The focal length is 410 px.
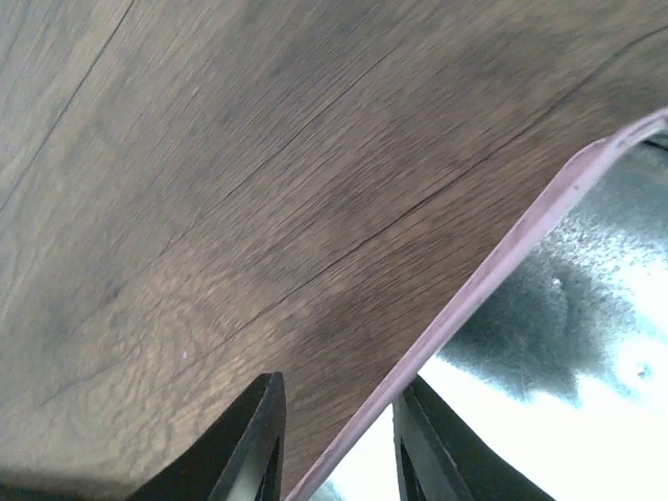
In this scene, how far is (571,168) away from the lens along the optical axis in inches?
3.76

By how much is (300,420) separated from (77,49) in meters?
0.17

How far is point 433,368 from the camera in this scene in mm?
116

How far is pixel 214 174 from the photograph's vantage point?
5.53 inches

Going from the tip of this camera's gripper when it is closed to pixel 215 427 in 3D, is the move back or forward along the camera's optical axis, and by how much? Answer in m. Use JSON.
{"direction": "back", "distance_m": 0.028}

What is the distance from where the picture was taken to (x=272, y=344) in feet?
0.46

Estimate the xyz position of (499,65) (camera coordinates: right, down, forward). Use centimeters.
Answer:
(4.1, -4.6, 10.0)

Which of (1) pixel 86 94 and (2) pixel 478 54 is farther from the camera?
(1) pixel 86 94

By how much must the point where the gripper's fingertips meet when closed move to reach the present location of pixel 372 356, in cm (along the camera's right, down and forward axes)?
(1.1, -0.2, 2.9)

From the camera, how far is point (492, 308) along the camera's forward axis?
10.7cm

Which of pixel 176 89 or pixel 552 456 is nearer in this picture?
pixel 552 456

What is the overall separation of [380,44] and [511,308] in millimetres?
79

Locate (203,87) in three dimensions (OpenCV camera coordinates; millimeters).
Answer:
(-44, -56, 138)

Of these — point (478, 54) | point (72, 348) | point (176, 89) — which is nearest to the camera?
point (478, 54)

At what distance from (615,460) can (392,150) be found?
96 millimetres

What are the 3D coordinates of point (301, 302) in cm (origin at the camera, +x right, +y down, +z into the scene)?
(-1.0, 1.7, 13.2)

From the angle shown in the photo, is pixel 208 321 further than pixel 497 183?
Yes

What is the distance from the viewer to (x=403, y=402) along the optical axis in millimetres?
86

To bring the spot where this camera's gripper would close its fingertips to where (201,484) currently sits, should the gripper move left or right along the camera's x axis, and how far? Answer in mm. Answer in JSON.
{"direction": "left", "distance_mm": 18}

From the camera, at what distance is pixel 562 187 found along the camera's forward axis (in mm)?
97

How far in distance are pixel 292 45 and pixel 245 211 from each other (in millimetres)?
54

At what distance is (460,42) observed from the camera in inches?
4.04

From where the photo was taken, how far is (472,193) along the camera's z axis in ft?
0.35

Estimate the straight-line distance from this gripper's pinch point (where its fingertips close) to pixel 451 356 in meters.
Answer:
0.04

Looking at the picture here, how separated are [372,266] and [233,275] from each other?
0.168 ft

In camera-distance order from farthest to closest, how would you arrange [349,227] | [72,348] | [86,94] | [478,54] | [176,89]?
[72,348], [86,94], [176,89], [349,227], [478,54]

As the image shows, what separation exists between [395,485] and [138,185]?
0.14 meters
